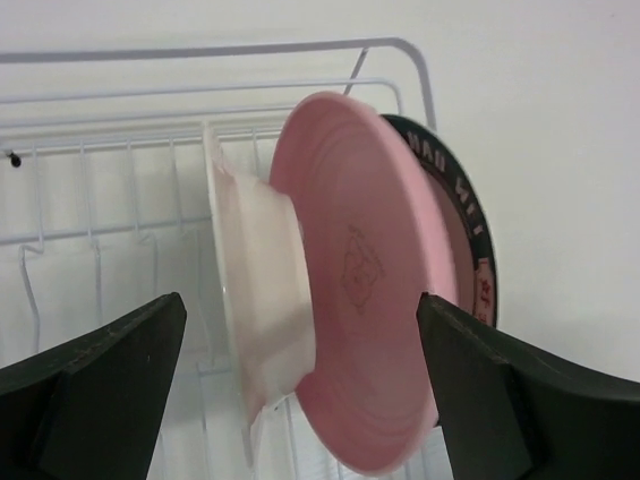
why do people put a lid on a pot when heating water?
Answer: the lid traps heat so the water boils faster.
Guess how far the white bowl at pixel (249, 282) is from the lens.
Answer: 0.173 m
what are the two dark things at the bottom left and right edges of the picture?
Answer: they look like the black fingers of the gripper.
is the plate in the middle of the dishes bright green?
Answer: no, that plate is pink.
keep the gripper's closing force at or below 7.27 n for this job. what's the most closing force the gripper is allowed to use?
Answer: it can use up to 7.27 n.
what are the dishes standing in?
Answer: they're standing in a wire dish rack.
